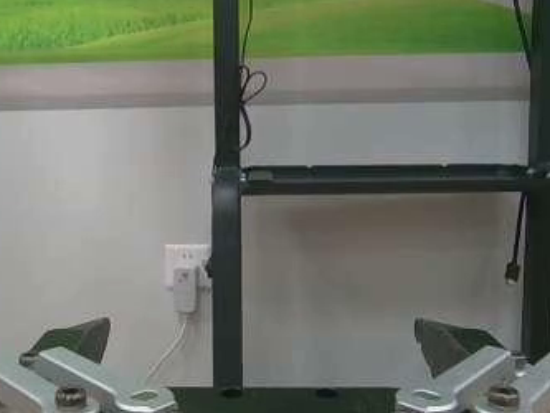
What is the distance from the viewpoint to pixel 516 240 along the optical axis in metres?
1.095

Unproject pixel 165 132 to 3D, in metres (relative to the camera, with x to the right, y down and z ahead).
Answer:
(-0.203, -0.137, 1.183)

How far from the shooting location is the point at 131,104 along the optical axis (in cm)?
117.4

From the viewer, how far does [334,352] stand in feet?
4.093

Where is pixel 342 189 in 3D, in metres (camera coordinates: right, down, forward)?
(0.091, -0.024, 0.894)

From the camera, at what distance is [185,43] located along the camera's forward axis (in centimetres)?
115.6

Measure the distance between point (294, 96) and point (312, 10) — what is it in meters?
0.156

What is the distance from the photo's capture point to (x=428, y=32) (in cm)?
115.4

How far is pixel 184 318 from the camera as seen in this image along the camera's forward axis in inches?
48.59

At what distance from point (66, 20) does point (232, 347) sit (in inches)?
26.23

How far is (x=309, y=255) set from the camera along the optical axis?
121.7 cm

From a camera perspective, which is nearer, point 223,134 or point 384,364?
point 223,134

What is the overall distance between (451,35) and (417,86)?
10.7cm

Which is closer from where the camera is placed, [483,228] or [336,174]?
[336,174]

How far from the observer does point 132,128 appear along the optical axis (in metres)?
1.181

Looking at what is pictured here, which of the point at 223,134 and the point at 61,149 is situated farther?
the point at 61,149

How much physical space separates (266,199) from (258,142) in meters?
0.105

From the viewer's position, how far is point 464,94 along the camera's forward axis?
1.172m

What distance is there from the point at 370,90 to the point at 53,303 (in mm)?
726

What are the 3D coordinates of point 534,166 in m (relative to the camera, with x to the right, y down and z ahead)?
(0.417, -0.066, 1.069)

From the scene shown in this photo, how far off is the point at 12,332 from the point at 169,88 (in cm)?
57.3
